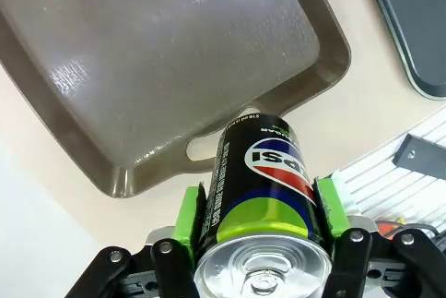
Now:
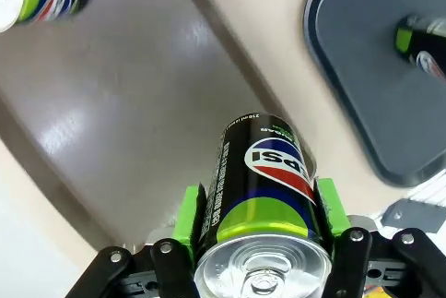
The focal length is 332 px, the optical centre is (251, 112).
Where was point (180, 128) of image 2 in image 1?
[197, 13]
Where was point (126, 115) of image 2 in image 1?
out of view
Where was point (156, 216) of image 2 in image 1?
[160, 128]
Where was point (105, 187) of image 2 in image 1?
[102, 93]
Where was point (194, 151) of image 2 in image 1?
[212, 42]
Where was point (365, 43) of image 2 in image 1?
out of view
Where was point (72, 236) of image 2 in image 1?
[58, 163]
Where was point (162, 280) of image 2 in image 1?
on the gripper
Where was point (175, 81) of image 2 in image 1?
out of view
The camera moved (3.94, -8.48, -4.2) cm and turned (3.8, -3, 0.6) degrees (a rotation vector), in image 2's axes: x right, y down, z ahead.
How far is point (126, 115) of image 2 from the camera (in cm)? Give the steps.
In image 1: out of view, so can't triangulate
Depth ≈ 32.6 cm
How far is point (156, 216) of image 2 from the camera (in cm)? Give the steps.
In image 1: (160, 128)
Lens distortion: too large to triangulate
Depth ≈ 37.3 cm
